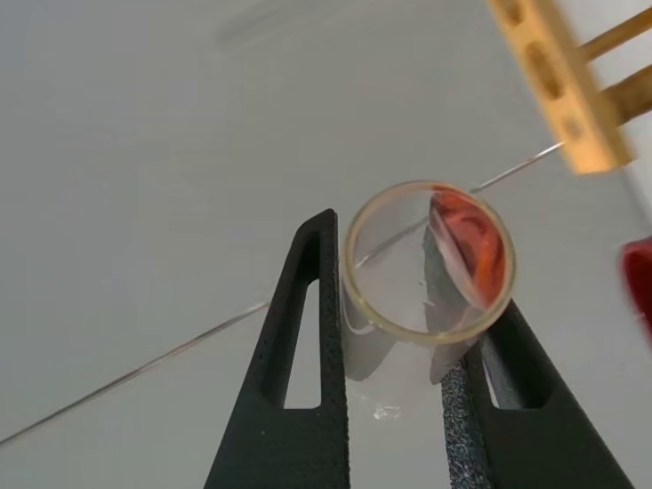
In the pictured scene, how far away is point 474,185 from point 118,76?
272 millimetres

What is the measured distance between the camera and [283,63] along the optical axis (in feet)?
1.355

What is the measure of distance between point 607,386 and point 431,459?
144mm

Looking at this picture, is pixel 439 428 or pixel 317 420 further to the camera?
pixel 439 428

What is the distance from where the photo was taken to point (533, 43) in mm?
206

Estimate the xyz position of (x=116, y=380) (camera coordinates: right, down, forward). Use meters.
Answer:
(-0.165, 0.108, 0.453)

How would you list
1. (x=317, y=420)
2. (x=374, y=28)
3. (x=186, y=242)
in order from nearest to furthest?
(x=317, y=420) → (x=374, y=28) → (x=186, y=242)

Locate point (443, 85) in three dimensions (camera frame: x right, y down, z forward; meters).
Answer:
(0.083, -0.112, 0.407)

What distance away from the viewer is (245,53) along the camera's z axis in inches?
16.32

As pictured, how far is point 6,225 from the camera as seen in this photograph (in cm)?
44.4

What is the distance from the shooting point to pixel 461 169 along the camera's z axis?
0.413 metres

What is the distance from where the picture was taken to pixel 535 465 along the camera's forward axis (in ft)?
0.237

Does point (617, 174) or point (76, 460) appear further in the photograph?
point (76, 460)

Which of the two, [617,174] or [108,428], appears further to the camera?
[108,428]

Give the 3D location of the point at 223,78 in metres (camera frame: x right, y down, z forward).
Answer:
(-0.074, -0.120, 0.418)

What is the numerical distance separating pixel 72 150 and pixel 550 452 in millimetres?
432

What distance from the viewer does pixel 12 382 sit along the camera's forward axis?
46.0cm

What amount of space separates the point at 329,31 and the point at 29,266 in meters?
0.290

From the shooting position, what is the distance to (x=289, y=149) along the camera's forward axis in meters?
0.420

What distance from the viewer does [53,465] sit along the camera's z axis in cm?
46.6

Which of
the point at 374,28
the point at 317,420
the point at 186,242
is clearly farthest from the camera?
the point at 186,242

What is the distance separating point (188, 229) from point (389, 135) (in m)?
0.165
